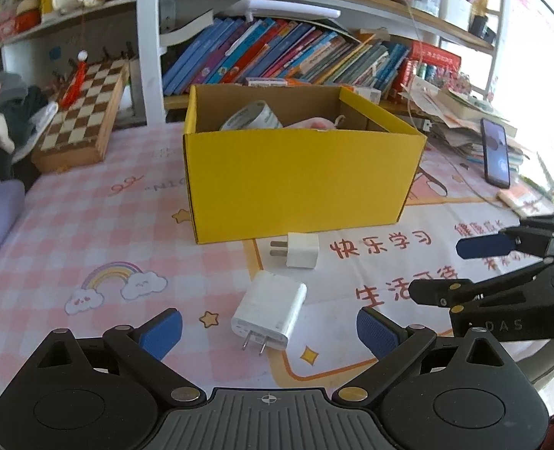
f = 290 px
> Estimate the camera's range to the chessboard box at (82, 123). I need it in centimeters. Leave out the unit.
40.1
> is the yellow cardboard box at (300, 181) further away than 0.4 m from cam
nope
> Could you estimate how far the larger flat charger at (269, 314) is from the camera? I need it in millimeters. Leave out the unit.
198
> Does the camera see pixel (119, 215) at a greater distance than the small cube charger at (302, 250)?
yep
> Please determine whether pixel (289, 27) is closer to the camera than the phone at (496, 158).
nope
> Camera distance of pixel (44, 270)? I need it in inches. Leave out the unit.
9.2
